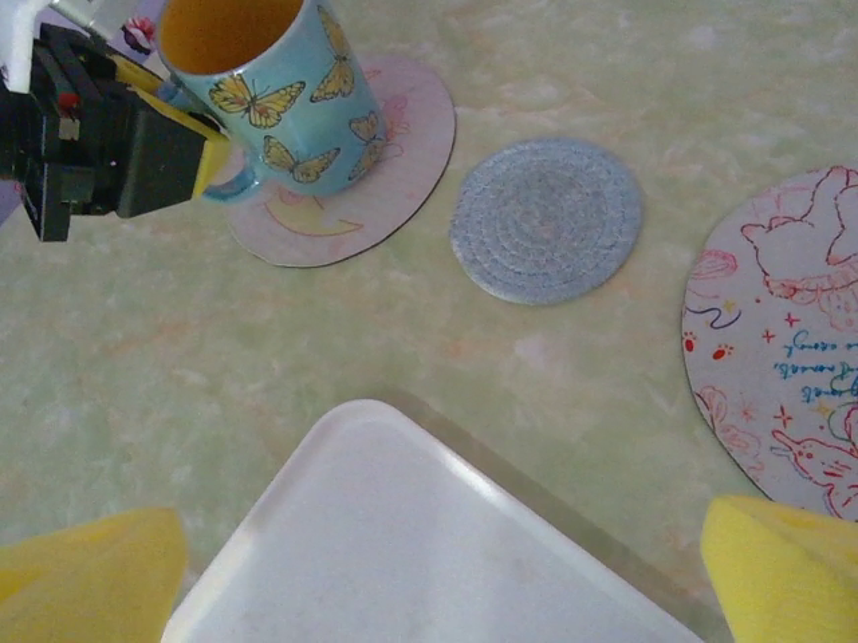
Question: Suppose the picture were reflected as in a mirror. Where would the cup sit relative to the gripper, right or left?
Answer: right

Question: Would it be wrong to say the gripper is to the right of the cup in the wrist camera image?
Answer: no

